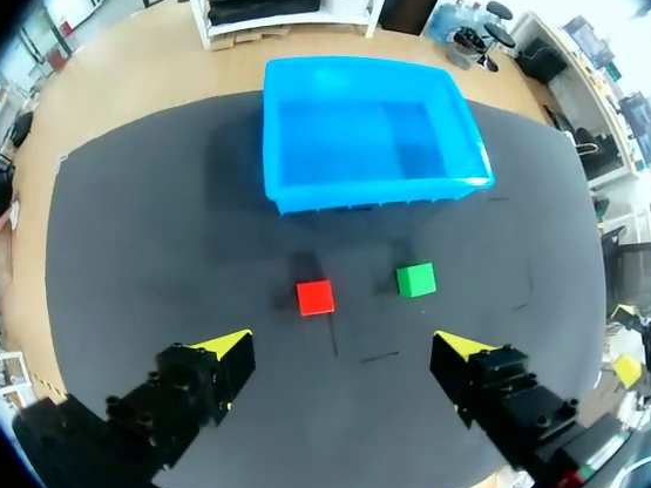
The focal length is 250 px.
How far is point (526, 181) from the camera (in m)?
0.322
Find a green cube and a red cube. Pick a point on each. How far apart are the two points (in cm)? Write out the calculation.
Green cube: pixel (415, 278), depth ≈ 23.2 cm
Red cube: pixel (316, 298), depth ≈ 21.7 cm
Offset in the image plane ≈ 9.6 cm
Depth offset = 23.2 - 21.7 = 1.5 cm
Total distance = √(offset in the image plane² + depth offset²) = √(9.6² + 1.5²) = 9.7 cm
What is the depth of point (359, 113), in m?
0.280
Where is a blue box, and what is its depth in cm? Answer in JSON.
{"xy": [366, 131], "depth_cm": 27.8}
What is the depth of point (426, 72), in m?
0.238
